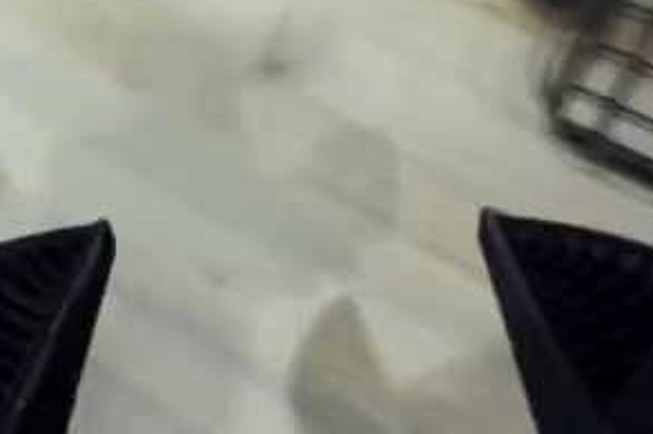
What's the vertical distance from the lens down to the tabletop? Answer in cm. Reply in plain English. The camera is 45.8 centimeters above the tabletop.
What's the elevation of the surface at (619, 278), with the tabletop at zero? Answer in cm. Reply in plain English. The surface at (619, 278) is 31.4 centimeters above the tabletop.
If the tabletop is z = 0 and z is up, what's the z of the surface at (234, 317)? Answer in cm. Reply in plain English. The surface at (234, 317) is 0.0 centimeters above the tabletop.
